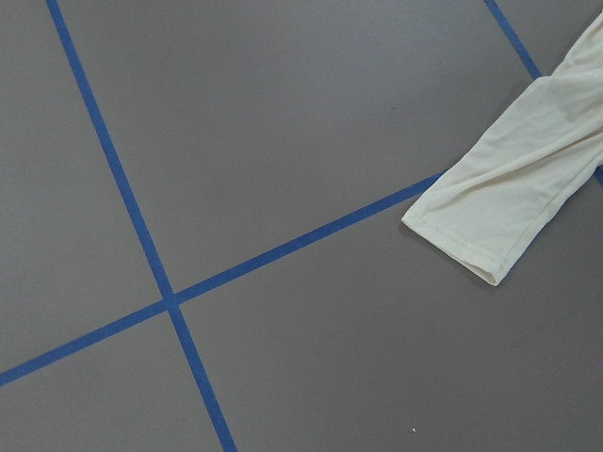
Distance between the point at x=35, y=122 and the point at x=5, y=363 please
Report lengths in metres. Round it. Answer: Measured point to point, the point at x=35, y=122 and the point at x=5, y=363 are 0.22 metres apart.
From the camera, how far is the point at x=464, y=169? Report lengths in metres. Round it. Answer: The point at x=464, y=169 lies at roughly 0.40 metres from the camera.
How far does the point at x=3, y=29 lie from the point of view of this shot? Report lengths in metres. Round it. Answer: The estimated depth of the point at x=3, y=29 from the camera is 0.43 metres.
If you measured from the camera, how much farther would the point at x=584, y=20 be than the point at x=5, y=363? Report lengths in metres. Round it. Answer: Measured from the camera, the point at x=584, y=20 sits behind the point at x=5, y=363 by 0.08 metres.
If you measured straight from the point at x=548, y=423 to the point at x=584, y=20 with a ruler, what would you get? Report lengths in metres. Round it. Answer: Between the point at x=548, y=423 and the point at x=584, y=20, the distance is 0.39 metres.
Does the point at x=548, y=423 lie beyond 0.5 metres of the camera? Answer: No.
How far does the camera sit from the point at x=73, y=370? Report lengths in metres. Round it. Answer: Looking through the camera, the point at x=73, y=370 is about 0.36 metres away.
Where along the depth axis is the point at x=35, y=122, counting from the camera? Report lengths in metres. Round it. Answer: The camera sees the point at x=35, y=122 at a depth of 0.41 metres.
